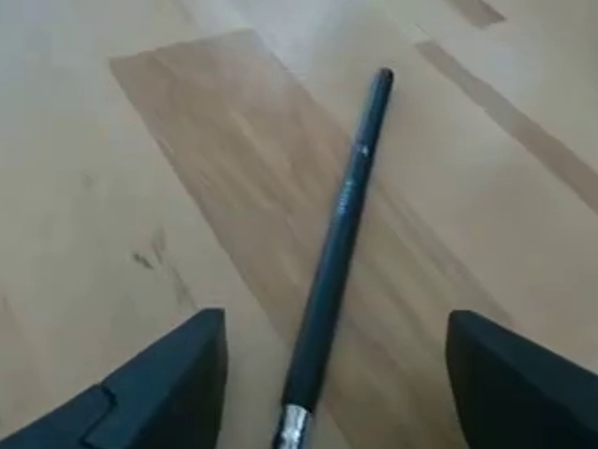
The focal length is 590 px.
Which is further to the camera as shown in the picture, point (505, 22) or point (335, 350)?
point (505, 22)

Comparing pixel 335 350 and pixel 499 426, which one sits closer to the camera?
pixel 499 426

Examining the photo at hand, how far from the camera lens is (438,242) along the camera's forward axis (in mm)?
137

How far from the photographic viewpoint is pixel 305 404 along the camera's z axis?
0.105 meters

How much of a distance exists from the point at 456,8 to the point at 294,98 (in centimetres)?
8.3

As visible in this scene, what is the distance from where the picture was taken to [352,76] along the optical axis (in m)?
0.173

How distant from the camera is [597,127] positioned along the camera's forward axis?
0.176 metres

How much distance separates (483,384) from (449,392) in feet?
0.082

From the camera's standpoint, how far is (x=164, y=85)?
0.157 metres

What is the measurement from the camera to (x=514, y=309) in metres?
0.128

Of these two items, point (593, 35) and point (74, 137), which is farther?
point (593, 35)

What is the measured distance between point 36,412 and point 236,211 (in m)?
0.059

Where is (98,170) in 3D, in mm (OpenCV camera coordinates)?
(-47, -13, 135)

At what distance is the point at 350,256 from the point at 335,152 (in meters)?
0.034

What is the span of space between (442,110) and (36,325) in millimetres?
120

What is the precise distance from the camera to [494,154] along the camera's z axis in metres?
0.161

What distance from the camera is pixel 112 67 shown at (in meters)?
0.159

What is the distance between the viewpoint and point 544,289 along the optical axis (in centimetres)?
13.4

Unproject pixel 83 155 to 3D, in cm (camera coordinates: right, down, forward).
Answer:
(-5.1, -1.6, 13.7)

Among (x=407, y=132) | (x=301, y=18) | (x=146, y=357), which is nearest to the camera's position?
(x=146, y=357)

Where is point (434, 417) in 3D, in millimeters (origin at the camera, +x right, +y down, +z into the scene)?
(26, 37, 110)

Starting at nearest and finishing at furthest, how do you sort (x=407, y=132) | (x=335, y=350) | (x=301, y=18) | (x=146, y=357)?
(x=146, y=357), (x=335, y=350), (x=407, y=132), (x=301, y=18)

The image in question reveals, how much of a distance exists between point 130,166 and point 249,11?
0.076 m
